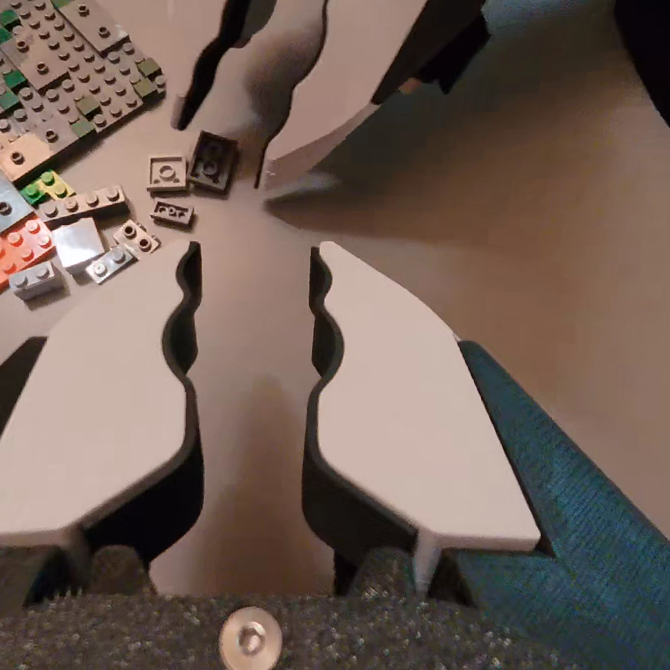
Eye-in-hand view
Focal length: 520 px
The spot at pixel (395,191) — depth in cm? Round it.
Answer:
22 cm
depth of the spot at pixel (334,567)
Give it in cm. Round it.
Answer:
18 cm
Distance of the spot at pixel (122,172) from the lens in cm? Round it.
Answer:
20 cm
the spot at pixel (283,264) or the spot at pixel (178,42) nearer to camera
Answer:
the spot at pixel (178,42)
How far from the camera would you say the spot at pixel (530,112) is in cm? Round it.
Answer:
23 cm
